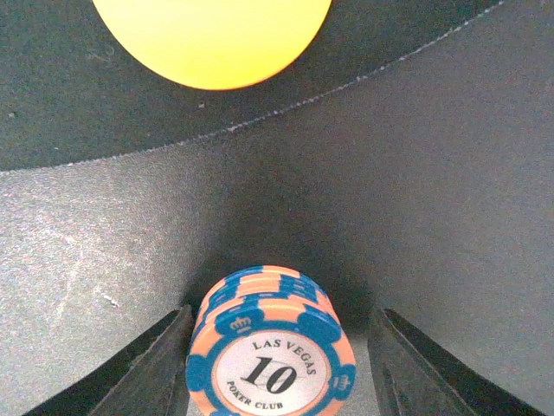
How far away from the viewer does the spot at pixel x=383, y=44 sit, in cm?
That's 7.3 cm.
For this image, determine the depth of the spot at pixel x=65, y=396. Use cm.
Looks like 5.3 cm.
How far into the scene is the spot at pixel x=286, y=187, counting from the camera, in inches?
3.3 in or so.
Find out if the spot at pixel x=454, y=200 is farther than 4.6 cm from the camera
yes
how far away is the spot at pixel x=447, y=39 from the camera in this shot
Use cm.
Maybe 7.4 cm.
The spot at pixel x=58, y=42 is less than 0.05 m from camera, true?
no
